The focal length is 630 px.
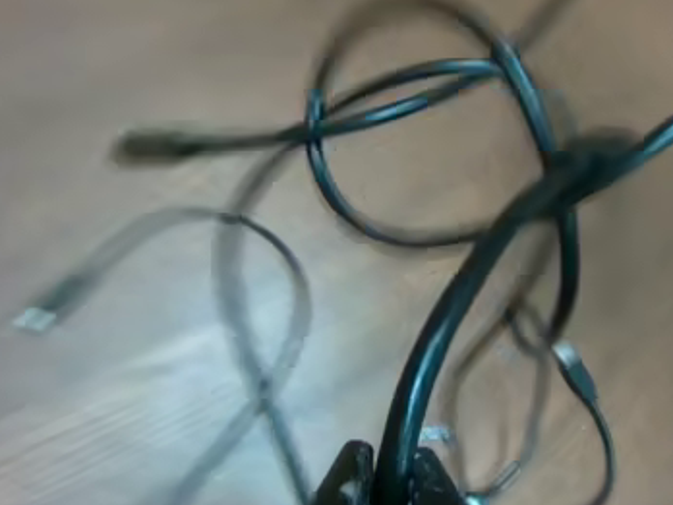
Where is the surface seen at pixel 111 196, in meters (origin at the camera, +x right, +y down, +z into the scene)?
(-0.148, -0.037, 0.433)

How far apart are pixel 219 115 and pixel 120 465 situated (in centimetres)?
24.8

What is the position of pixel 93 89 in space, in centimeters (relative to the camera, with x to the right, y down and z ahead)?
(-17.0, -11.5, 46.1)

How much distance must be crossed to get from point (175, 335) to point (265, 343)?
56mm

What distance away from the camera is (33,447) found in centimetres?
36.6

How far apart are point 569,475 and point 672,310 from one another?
0.550 feet

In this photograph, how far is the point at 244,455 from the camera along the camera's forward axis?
0.383m

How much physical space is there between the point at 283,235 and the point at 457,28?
26.3cm

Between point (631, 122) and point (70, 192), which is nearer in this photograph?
point (70, 192)

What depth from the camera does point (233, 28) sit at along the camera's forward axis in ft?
1.663

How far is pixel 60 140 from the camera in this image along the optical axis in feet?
1.450

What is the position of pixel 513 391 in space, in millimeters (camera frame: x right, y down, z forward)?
(124, 97, 430)

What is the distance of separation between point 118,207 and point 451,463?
0.903 ft

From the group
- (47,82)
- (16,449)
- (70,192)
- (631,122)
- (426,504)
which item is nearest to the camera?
(426,504)

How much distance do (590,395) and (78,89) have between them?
1.394 feet

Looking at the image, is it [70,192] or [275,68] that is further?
[275,68]

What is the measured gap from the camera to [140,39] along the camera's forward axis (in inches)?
19.13

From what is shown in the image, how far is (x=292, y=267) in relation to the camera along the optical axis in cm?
43.6

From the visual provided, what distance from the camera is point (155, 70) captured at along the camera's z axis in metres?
0.478

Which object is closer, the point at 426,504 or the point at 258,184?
the point at 426,504

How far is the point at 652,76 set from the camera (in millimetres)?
581

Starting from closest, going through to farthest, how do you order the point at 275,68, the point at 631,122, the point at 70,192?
the point at 70,192
the point at 275,68
the point at 631,122

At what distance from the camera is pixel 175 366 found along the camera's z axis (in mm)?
397
